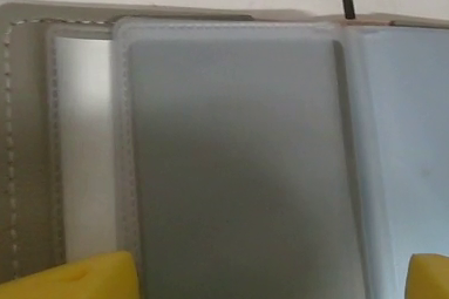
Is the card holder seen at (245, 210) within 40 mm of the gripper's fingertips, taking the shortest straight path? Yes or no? Yes.
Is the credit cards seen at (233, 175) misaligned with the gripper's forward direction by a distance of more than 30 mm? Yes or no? No.
